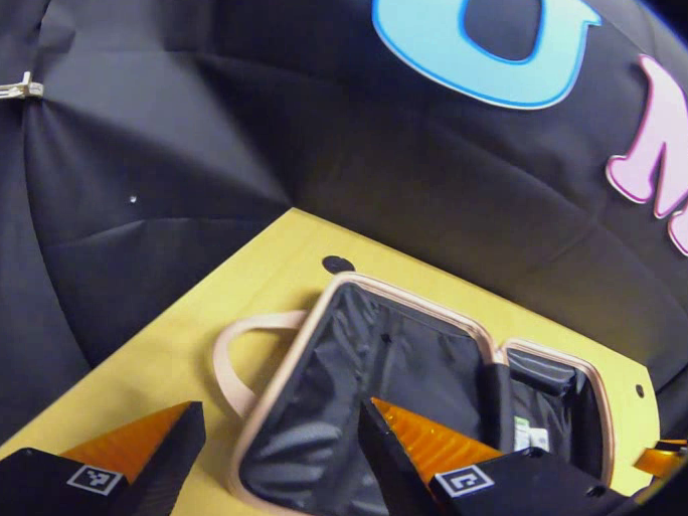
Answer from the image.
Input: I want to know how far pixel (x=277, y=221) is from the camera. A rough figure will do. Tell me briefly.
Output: Close to 23 inches.
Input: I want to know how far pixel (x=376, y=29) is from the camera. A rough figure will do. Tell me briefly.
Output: Close to 12 inches.
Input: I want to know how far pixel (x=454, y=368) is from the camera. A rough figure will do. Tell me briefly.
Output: Close to 13 inches.
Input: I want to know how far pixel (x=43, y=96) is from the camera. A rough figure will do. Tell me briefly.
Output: Close to 9 inches.
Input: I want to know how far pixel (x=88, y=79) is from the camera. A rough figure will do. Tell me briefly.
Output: Close to 11 inches.
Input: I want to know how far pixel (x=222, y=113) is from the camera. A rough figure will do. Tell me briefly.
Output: Close to 18 inches.
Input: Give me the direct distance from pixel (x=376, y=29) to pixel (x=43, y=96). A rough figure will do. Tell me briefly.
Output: Estimated: 18 inches.
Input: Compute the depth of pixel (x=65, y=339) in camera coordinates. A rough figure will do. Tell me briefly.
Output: Looks like 14 inches.
